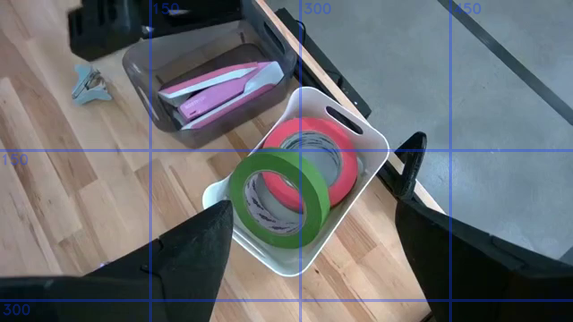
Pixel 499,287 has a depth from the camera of 6.2 centimeters.
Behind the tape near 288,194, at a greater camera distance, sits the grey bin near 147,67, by 6.6 centimeters.
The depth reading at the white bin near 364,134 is 36.2 centimeters.
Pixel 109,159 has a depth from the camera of 41.2 centimeters.
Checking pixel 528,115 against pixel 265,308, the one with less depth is pixel 265,308.
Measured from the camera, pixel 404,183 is 37.5 centimeters away.
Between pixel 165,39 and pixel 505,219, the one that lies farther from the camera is pixel 505,219.
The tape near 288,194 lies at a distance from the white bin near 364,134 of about 12.0 centimeters.
